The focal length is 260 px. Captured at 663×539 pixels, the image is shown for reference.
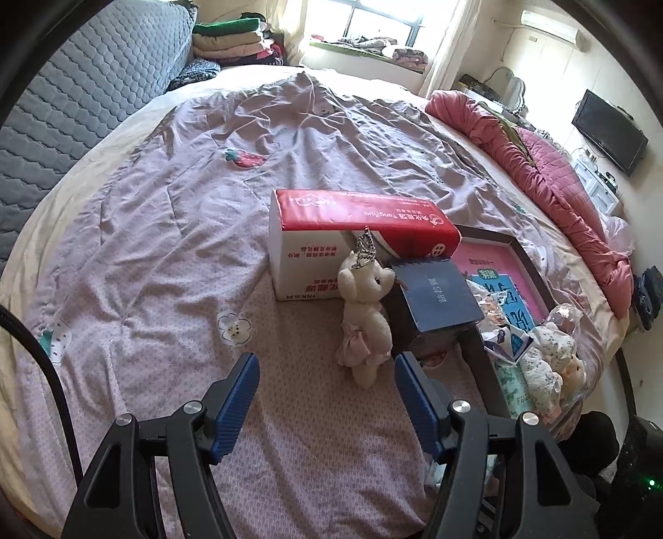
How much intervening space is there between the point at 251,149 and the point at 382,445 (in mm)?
465

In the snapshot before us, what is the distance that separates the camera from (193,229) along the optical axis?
0.250 metres

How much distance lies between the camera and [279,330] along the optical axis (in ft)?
0.698

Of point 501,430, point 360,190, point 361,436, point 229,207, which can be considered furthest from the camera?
point 360,190

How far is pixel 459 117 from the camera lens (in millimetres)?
828

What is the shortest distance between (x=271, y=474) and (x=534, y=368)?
0.257 metres

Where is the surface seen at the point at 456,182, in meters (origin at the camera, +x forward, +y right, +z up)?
(0.463, 0.275, 0.232)

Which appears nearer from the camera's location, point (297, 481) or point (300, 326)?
point (297, 481)

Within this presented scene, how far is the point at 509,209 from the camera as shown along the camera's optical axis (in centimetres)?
47.8

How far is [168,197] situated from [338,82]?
1.089 m

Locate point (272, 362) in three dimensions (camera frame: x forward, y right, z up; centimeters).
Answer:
(19.3, -4.5, -5.8)

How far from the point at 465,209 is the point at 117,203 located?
0.542 meters

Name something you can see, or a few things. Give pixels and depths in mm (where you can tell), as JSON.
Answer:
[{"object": "tray", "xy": [526, 265], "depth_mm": 341}, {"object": "grey quilted headboard", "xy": [95, 95]}, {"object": "pink duvet", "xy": [559, 183]}, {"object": "small cream teddy bear", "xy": [364, 319], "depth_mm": 180}, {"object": "dark blue box", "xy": [434, 299], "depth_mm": 198}]

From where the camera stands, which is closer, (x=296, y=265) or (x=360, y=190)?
(x=296, y=265)

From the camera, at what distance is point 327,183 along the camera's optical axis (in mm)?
345

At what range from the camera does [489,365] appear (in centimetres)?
20.0

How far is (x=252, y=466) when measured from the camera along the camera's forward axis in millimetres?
141

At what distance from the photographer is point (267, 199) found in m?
0.316
